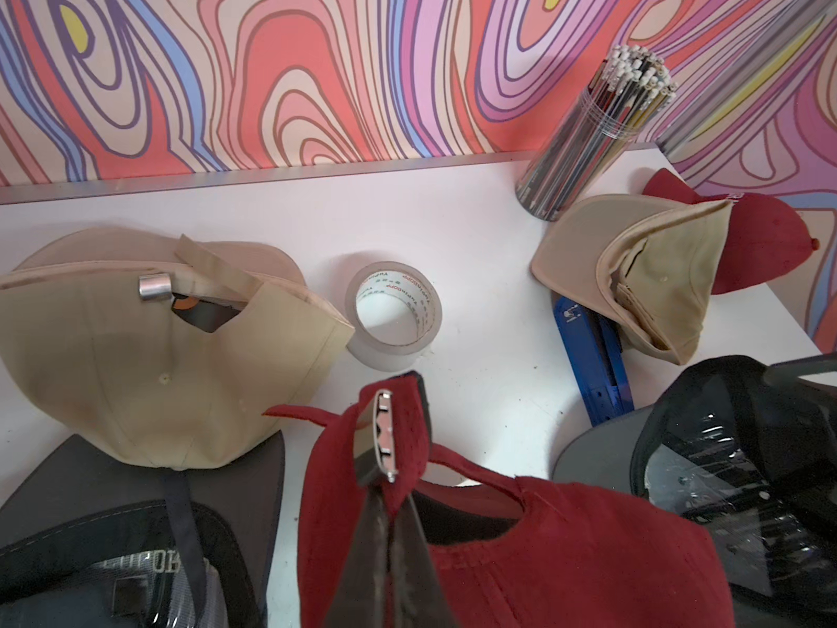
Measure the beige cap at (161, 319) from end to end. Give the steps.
Actual size ≈ 21.5 cm
Edges: (105, 227), (243, 454)
Size in the image = √((243 - 105)² + (454 - 227)²) = 266 px
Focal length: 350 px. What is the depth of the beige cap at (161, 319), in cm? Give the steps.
Distance from the camera = focal length · actual size / size in the image = 350 · 21.5 / 266 = 28.3 cm
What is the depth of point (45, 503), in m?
0.215
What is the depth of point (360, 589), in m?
0.062
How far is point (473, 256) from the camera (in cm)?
45.8
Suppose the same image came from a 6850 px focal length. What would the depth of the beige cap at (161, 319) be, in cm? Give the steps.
Distance from the camera = focal length · actual size / size in the image = 6850 · 21.5 / 266 = 553.7 cm
